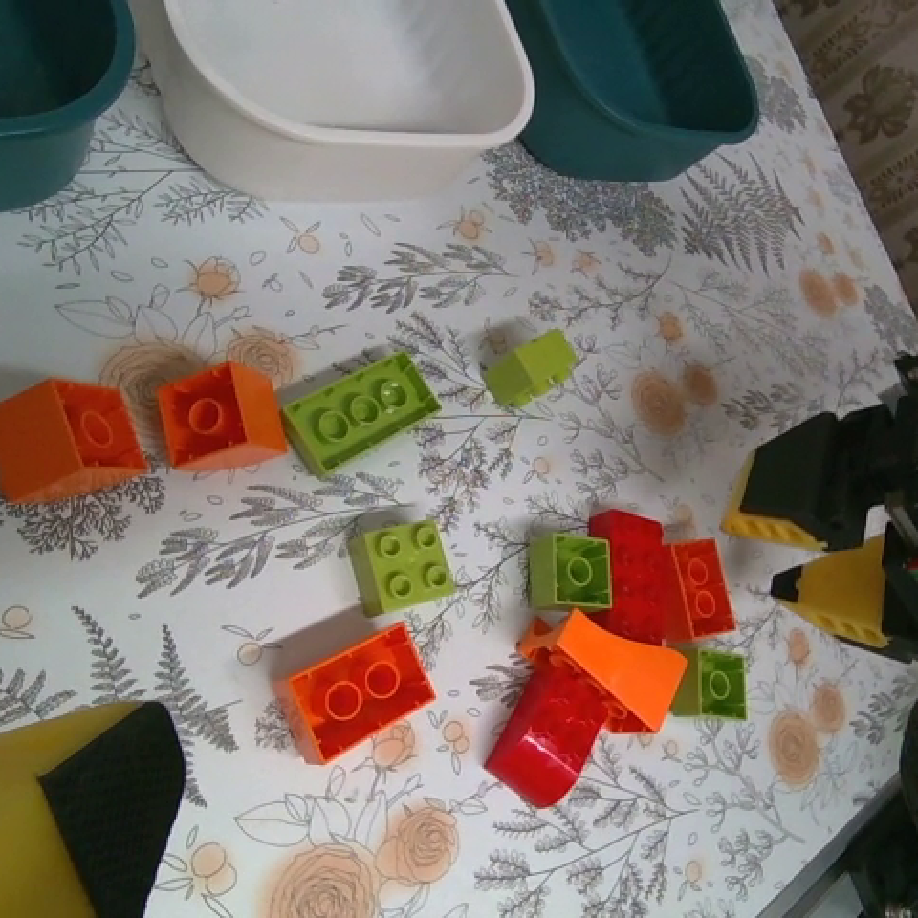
Q1. Along the approach vector, what's the offset from the TCP to the dark teal plastic tub @ (10, 77)?
A1. The dark teal plastic tub @ (10, 77): 0.242 meters.

Q2. What is the Euclidean distance from the gripper fingertips to the small red lego @ (542, 750)?
A2. I'd put it at 0.222 meters.

Q3. Which way is the dark teal plastic tub @ (10, 77), left or right of the gripper jaws?
A3. left

Q4. Am I supposed to move up or down in my camera frame to point at the dark teal plastic tub @ (10, 77)?
A4. Camera frame says up.

